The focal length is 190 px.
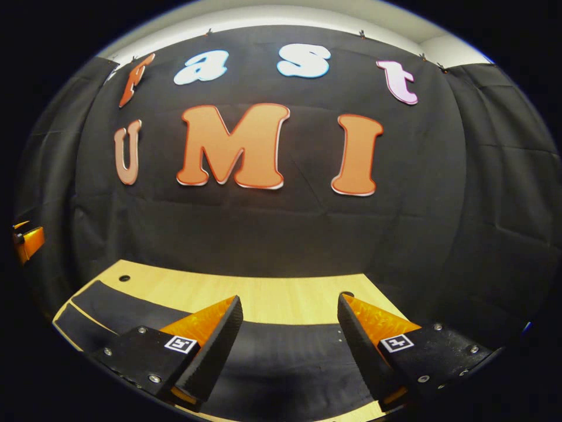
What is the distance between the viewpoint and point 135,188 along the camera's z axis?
0.586 meters

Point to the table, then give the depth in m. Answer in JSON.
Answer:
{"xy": [262, 296], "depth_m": 0.571}

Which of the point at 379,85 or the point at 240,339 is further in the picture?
the point at 379,85

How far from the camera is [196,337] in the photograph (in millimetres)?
73

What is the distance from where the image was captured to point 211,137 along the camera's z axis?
0.533 metres

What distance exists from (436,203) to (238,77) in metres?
0.971

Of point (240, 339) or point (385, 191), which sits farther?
point (385, 191)

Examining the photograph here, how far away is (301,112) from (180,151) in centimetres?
42.7

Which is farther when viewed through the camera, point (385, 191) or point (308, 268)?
point (308, 268)

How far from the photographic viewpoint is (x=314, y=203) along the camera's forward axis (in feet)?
2.000

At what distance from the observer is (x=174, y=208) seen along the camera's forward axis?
60.9 cm

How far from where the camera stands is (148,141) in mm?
528

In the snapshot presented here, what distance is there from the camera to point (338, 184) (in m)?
0.588

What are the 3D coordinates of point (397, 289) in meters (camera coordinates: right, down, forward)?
(0.554, 0.421, 0.697)

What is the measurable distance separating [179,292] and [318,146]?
0.735m

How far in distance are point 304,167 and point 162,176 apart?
1.655ft

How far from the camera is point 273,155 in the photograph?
0.558 m

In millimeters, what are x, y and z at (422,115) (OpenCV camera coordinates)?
(588, -465, 511)
